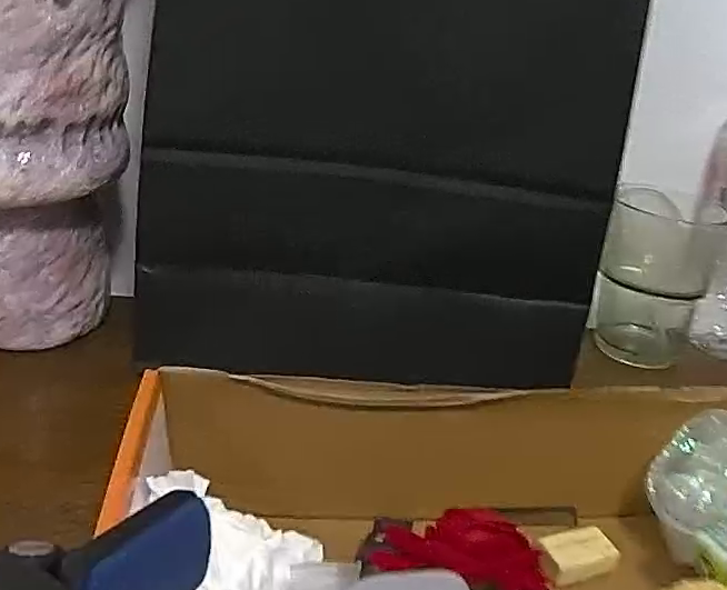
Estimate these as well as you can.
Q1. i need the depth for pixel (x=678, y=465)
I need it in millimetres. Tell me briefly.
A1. The camera sees pixel (x=678, y=465) at a depth of 344 millimetres.

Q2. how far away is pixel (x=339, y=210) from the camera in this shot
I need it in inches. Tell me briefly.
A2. Pixel (x=339, y=210) has a depth from the camera of 17.3 inches.

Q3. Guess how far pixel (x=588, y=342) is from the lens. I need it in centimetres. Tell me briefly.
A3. The distance between the lens and pixel (x=588, y=342) is 56.4 centimetres.

